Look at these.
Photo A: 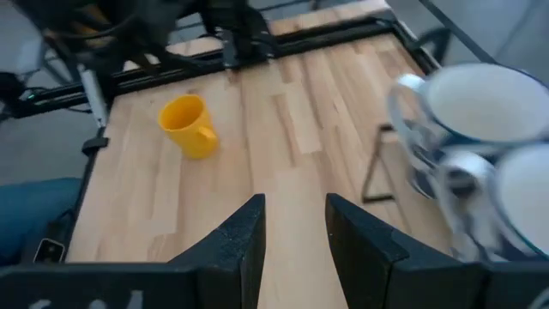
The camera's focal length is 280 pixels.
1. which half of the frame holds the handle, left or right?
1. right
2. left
1.
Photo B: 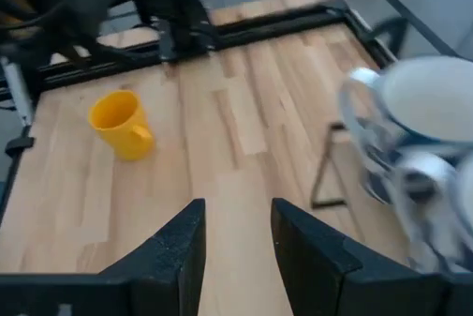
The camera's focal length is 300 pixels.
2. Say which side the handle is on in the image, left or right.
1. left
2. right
2.
